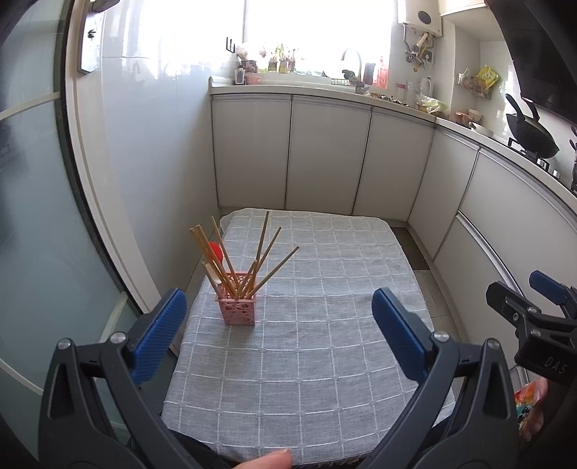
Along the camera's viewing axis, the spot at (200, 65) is 69.0 cm out.
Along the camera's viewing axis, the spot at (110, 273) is 28.0 cm out.
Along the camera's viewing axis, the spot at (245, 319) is 41.0 cm out.
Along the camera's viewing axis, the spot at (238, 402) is 29.1 cm out.
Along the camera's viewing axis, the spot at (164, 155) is 60.5 cm out.
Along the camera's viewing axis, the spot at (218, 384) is 31.5 cm out.
